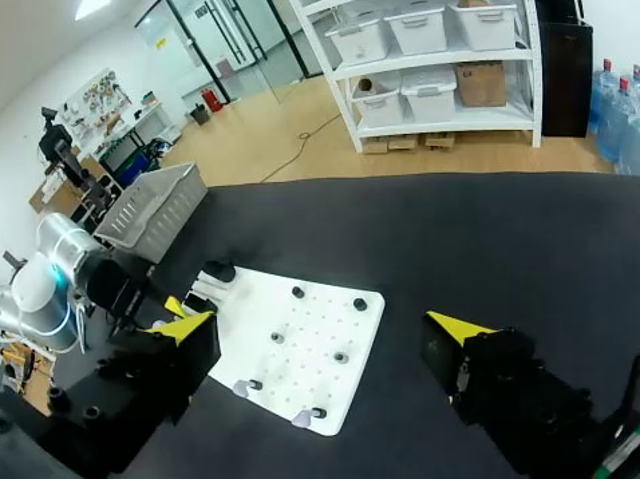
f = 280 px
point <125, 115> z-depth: 3.36m.
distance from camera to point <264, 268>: 0.39m.
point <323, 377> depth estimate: 0.26m.
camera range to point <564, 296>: 0.20m.
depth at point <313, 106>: 2.58m.
